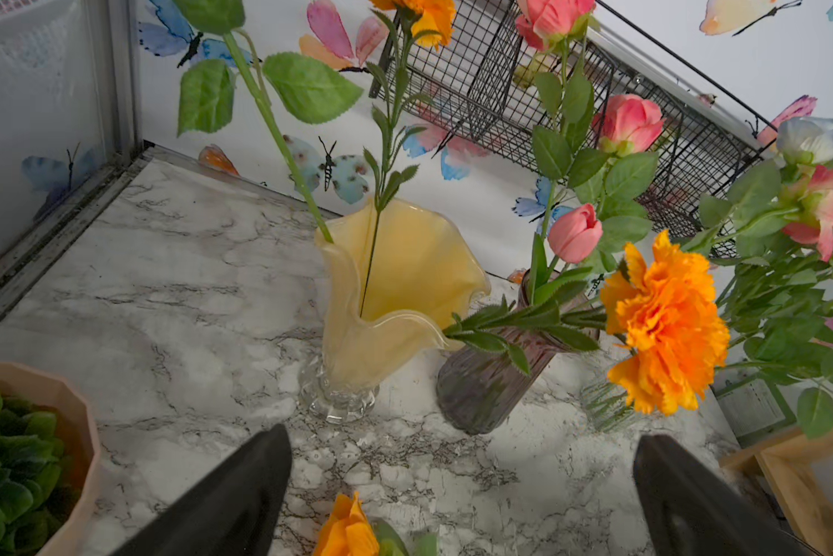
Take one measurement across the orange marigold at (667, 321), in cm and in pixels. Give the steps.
Real size ≈ 5.0 cm
Opposite edges: (606, 327), (719, 317)
Apparent size = √((719 − 606)² + (327 − 317)²) = 113 px
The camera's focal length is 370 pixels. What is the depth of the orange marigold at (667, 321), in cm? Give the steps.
Depth = focal length × real size ÷ apparent size = 370 × 5.0 ÷ 113 = 16.4 cm
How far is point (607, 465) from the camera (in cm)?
55.9
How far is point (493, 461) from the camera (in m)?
0.476
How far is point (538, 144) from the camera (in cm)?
35.0
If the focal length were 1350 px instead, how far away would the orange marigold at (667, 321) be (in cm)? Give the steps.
Depth = focal length × real size ÷ apparent size = 1350 × 5.0 ÷ 113 = 59.7 cm
